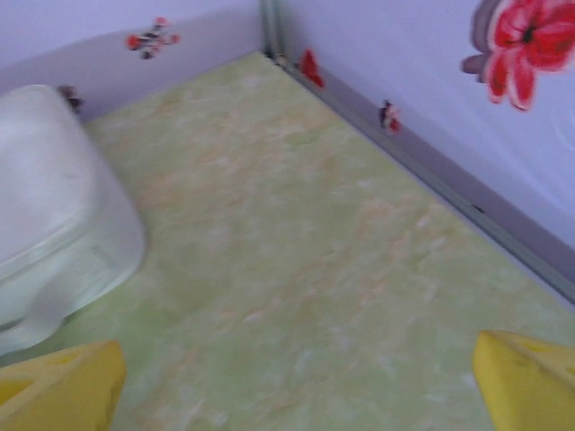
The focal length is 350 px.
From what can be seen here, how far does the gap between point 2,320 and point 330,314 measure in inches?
9.84

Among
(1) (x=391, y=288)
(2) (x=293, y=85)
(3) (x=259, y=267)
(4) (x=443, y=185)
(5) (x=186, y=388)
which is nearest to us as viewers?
(5) (x=186, y=388)

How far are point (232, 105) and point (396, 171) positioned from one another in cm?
23.1

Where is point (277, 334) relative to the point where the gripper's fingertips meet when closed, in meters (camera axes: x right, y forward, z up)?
(-0.012, 0.187, -0.059)

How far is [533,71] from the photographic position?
0.884 feet

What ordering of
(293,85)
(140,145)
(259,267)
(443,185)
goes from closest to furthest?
(259,267) < (443,185) < (140,145) < (293,85)

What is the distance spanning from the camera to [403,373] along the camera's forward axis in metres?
0.255

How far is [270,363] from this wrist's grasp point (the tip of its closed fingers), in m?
0.191

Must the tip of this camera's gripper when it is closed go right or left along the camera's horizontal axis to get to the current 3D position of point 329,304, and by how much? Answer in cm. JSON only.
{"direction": "right", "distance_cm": 3.1}

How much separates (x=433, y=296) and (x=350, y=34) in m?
0.324

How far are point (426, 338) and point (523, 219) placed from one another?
16.8 cm

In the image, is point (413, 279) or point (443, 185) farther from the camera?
point (443, 185)

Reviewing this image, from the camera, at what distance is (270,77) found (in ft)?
1.610

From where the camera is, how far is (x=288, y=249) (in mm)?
326

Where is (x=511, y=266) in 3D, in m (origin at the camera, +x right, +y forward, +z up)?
(0.192, 0.300, -0.043)

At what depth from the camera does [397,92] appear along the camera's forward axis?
15.93 inches

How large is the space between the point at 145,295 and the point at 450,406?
0.846 feet

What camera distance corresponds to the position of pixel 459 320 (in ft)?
0.903

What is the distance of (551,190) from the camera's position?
303 mm

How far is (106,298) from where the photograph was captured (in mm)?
310

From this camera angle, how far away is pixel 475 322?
27.4cm

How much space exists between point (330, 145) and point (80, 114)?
34.8cm

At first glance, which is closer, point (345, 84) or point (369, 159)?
point (369, 159)

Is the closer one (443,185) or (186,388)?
(186,388)

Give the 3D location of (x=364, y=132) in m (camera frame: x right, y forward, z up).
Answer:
(0.090, 0.422, 0.101)

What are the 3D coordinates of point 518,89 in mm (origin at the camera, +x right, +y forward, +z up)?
(188, 285, 104)

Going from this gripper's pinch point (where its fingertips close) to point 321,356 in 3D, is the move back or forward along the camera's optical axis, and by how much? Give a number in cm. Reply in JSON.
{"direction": "forward", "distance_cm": 17.4}
